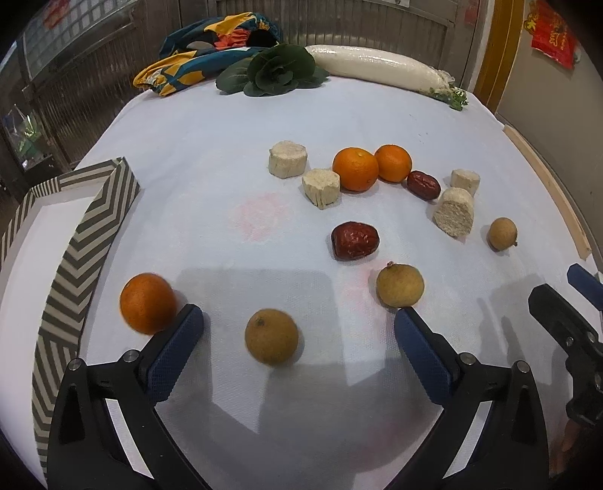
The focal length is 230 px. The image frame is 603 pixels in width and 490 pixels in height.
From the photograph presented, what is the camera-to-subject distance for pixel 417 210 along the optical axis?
0.157 metres

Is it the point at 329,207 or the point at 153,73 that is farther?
the point at 153,73

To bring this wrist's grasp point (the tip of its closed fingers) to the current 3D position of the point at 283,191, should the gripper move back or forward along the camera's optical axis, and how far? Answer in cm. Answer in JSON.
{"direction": "forward", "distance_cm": 3.3}

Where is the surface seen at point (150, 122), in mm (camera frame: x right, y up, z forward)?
(-219, 182, 254)

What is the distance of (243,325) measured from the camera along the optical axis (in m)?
0.111

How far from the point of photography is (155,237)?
0.140 metres

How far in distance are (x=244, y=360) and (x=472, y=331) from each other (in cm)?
13.3

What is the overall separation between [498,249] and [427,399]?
0.439 feet

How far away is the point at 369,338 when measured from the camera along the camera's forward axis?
10.8 centimetres

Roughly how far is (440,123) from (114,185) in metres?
0.390

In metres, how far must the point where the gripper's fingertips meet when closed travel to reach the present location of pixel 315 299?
0.016

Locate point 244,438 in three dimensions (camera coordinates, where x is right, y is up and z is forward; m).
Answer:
(-0.025, -0.090, 0.078)

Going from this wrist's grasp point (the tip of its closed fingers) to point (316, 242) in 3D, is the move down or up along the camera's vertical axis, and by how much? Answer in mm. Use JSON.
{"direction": "up", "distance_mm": 37}

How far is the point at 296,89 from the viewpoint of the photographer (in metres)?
0.285

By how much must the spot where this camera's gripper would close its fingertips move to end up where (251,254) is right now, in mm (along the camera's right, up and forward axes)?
(-28, 30, 4)

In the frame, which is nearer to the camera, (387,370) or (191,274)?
(387,370)

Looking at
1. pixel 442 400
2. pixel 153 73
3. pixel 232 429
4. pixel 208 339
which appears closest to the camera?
pixel 442 400

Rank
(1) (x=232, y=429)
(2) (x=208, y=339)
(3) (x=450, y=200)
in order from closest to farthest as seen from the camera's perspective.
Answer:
(1) (x=232, y=429), (2) (x=208, y=339), (3) (x=450, y=200)

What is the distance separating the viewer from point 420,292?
10.7cm

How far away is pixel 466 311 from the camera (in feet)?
0.371

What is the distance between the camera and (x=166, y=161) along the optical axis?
18.9cm

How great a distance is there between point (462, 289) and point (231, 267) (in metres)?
0.145

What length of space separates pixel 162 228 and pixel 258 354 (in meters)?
0.114

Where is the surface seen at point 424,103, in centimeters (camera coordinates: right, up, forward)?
(21.5, 24.5, 30.0)

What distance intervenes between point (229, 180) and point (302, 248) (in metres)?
0.083

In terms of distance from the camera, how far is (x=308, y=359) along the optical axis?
0.102m

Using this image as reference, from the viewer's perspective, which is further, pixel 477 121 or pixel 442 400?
pixel 477 121
